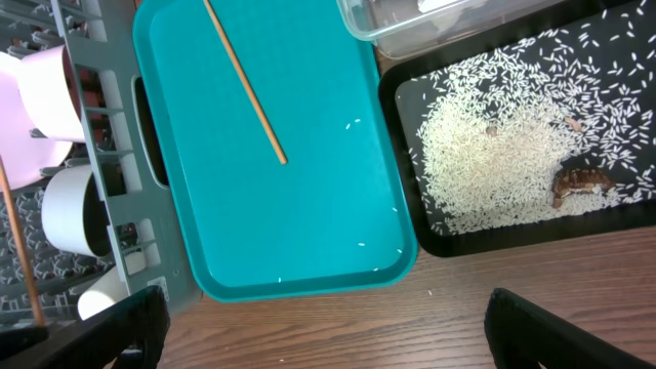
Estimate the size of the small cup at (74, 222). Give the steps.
Actual size: about 9.8 cm
Edges: (63, 170), (82, 253)
Size in pixels = sqrt((82 - 63)^2 + (253 - 170)^2) = 85 px
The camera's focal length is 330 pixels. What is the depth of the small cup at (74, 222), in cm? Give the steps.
Depth = focal length * actual size / size in pixels = 330 * 9.8 / 85 = 38.0 cm
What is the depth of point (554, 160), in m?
0.299
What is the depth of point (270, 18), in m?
0.382
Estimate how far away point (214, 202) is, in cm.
43.9
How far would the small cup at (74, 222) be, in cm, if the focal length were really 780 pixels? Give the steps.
Depth = focal length * actual size / size in pixels = 780 * 9.8 / 85 = 89.9 cm
